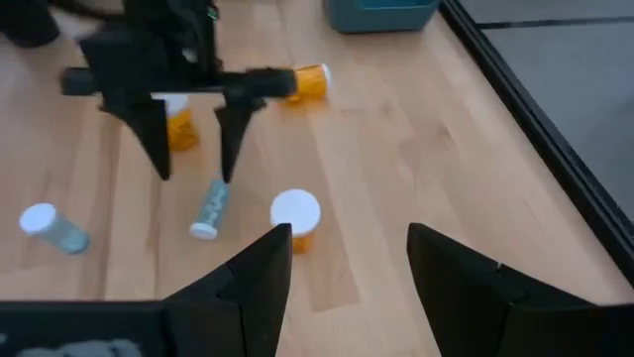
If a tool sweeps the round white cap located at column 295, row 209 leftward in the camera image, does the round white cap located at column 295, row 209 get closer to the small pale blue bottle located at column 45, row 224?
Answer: yes
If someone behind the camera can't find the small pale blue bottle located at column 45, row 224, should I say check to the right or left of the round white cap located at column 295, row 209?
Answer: left
